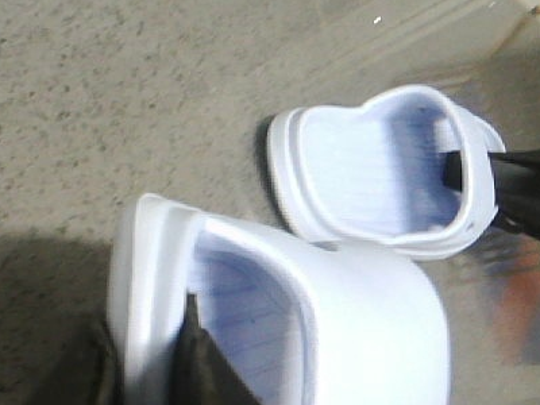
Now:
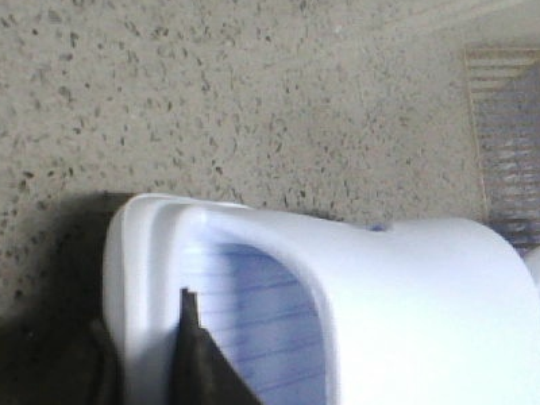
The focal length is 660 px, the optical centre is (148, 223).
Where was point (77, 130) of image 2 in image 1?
[8, 188]
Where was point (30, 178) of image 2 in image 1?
out of view
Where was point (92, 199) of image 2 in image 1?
[24, 232]
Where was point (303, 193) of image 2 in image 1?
hidden
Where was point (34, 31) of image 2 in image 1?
out of view
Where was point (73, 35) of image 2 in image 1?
out of view
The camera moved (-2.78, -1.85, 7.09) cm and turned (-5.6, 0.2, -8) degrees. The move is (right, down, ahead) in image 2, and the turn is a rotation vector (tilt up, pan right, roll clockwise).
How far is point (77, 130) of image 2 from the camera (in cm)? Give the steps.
Match in image 1: (8, 188)
Lens distortion: small
Corrected for the turn = (8, 188) rotated by (5.6, -0.2, 8) degrees = (15, 103)
Parallax in x = 15 - 77 = -62 px
Pixels from centre = 15 - 148 = -133 px
Depth = (focal length × move right - pixels from centre × move ahead) / parallax = (660 × (-2.78) - (-133) × 7.09) / (-62) = (-1834.8 - (-942.97)) / (-62) = -891.83 / (-62) = 14.4 cm
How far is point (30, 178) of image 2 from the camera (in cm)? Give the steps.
Match in image 1: out of view, so can't triangulate
Depth by eye ≈ 13.6 cm
